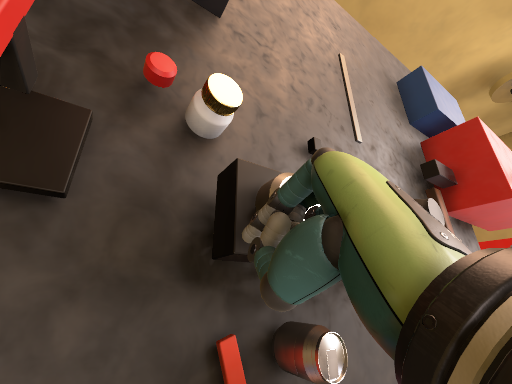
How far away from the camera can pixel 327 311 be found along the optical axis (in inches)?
13.58

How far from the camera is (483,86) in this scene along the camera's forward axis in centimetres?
237.3

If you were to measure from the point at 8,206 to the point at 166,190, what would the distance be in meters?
0.128

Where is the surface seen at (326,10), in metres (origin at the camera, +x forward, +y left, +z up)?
(0.750, -0.224, 0.576)

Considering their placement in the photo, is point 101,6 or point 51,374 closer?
point 51,374

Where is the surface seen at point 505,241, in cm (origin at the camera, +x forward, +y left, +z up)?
(146.1, -154.1, -30.6)

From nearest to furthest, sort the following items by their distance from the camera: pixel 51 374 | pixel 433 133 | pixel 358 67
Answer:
1. pixel 51 374
2. pixel 358 67
3. pixel 433 133

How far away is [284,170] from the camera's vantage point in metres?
0.394

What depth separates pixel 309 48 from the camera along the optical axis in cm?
59.5

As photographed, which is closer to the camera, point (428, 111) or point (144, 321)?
point (144, 321)

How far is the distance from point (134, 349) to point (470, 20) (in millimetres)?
2761

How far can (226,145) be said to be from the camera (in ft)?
1.127

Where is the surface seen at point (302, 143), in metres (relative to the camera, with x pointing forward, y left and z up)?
(0.447, -0.088, 0.092)

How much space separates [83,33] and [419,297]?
0.394 metres

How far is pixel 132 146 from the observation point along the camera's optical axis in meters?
0.268

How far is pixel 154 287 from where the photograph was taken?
0.234 metres

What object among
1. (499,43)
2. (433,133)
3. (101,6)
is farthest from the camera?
(499,43)

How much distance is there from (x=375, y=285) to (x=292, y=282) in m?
0.040

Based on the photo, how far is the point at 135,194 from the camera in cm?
25.2

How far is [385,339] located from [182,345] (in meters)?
0.222

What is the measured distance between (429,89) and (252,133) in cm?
76.3

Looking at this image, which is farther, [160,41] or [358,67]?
[358,67]

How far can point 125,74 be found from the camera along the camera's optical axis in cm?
29.2
